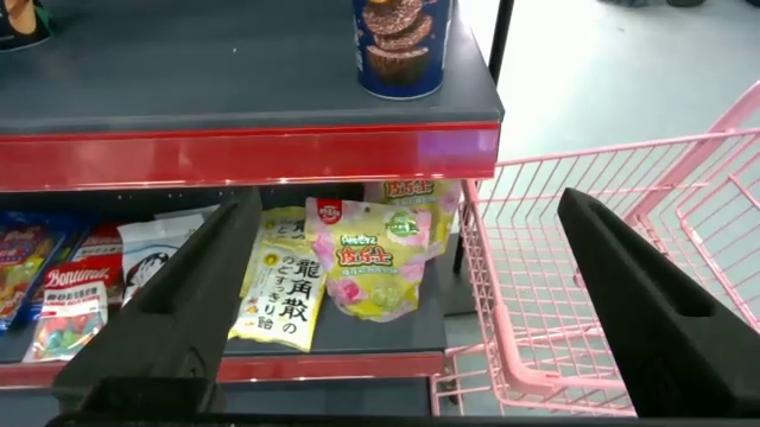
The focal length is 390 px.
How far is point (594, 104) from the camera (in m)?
1.982
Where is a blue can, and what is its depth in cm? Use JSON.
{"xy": [401, 25], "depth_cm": 24.1}
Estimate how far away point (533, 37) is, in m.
2.382
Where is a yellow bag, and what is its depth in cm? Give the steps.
Position in the image: (368, 237)
Endpoints: (316, 255), (422, 268)
Size in the image = √((422 − 316)² + (268 − 255)²) = 107 px
Actual size ≈ 15.5 cm
Depth = focal length × actual size ÷ size in the image = 390 × 15.5 ÷ 107 = 56.5 cm
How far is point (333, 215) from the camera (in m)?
0.542
